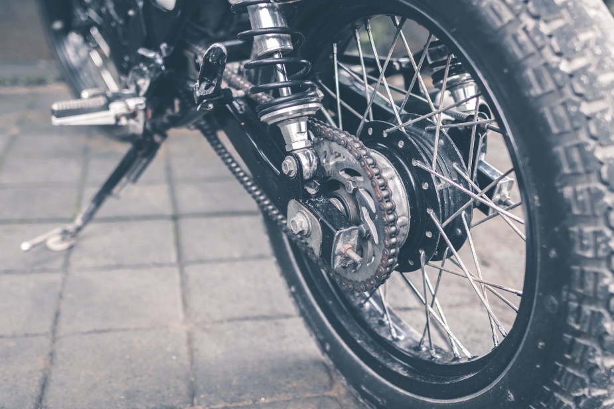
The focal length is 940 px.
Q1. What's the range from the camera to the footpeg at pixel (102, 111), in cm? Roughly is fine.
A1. 130 centimetres

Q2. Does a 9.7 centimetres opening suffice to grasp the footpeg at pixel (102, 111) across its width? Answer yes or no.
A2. Yes

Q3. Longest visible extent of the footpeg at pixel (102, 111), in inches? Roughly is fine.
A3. 5 inches

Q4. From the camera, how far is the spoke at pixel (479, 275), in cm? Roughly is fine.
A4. 101 centimetres

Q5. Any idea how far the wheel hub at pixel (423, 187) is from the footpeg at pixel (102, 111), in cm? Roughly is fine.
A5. 53 centimetres

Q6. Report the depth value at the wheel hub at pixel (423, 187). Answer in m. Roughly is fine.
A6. 0.98 metres

